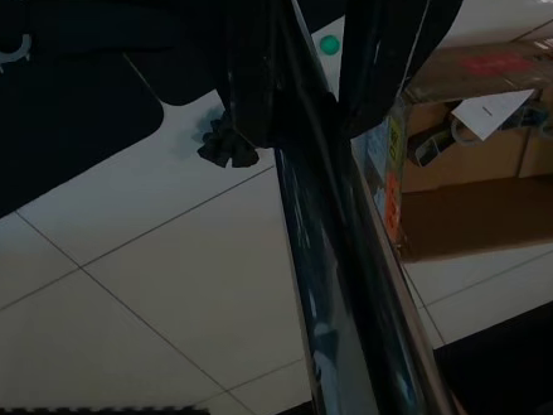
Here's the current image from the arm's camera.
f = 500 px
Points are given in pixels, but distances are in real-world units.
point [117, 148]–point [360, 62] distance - 0.75 m
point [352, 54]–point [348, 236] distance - 0.03 m
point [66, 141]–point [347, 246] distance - 0.76 m
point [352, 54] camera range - 0.08 m
